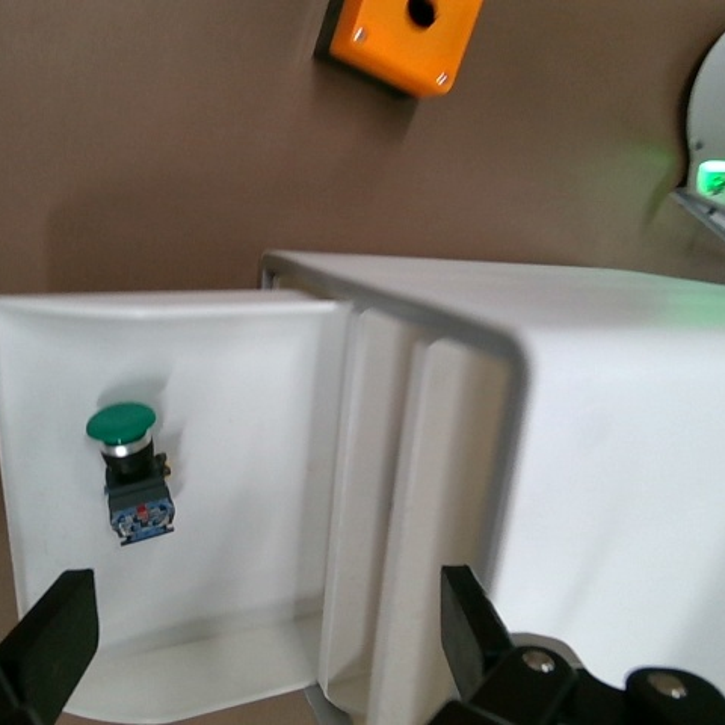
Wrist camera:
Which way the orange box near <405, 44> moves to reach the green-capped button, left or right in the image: left.
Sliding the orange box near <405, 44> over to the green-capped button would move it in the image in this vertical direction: down.
